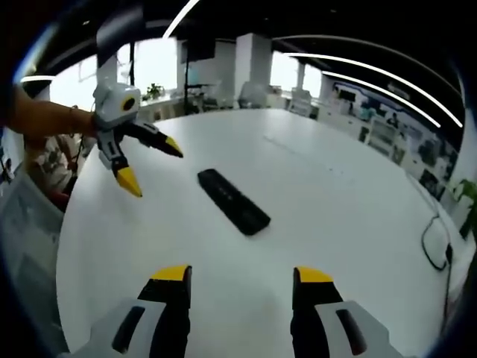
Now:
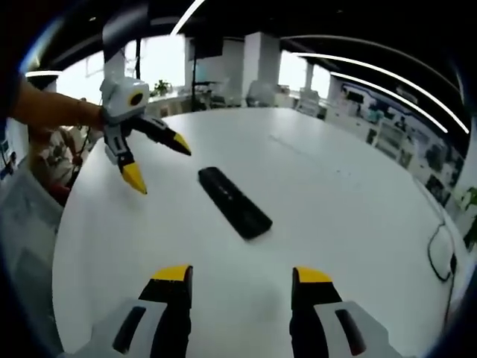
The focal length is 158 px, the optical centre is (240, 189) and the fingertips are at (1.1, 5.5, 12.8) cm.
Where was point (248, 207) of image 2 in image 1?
[247, 206]
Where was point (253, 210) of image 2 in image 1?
[252, 208]
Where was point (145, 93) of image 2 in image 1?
[137, 98]
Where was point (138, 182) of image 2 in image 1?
[133, 185]
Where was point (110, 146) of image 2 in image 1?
[104, 151]
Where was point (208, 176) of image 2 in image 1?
[207, 178]
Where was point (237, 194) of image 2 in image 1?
[236, 194]
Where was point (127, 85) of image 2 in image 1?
[120, 90]
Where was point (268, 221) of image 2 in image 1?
[267, 218]
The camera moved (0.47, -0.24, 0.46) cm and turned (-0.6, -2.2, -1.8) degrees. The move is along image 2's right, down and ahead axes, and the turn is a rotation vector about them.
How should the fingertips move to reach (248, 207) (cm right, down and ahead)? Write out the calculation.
Match in image 1: (247, 206)
Lens distortion: small
With the camera's turn undone = (247, 206) rotated by (0.6, 2.2, 1.8) degrees = (253, 205)
Disparity in x = 253 − 248 = 5 px, too small to triangulate
Depth by eye ≈ 20.5 cm
Right of the camera = (x − centre x) × depth / focal length = (248 − 240) × 20.5 / 158 = 1.0 cm
Down from the camera = (y − centre y) × depth / focal length = (207 − 189) × 20.5 / 158 = 2.3 cm
From the fingertips = (right, down, depth) − fingertips = (1.0, 2.3, 20.5) − (1.1, 5.5, 12.8) = (-0.1, -3.2, 7.7) cm
Between the fingers? no
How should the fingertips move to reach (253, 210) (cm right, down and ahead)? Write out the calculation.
Match in image 1: (252, 208)
Lens distortion: small
With the camera's turn undone = (252, 208) rotated by (0.6, 2.2, 1.8) degrees = (258, 207)
Disparity in x = 258 − 253 = 5 px, too small to triangulate
Depth by eye ≈ 20.2 cm
Right of the camera = (x − centre x) × depth / focal length = (253 − 240) × 20.2 / 158 = 1.7 cm
Down from the camera = (y − centre y) × depth / focal length = (210 − 189) × 20.2 / 158 = 2.7 cm
From the fingertips = (right, down, depth) − fingertips = (1.7, 2.7, 20.2) − (1.1, 5.5, 12.8) = (0.6, -2.8, 7.4) cm
Between the fingers? no
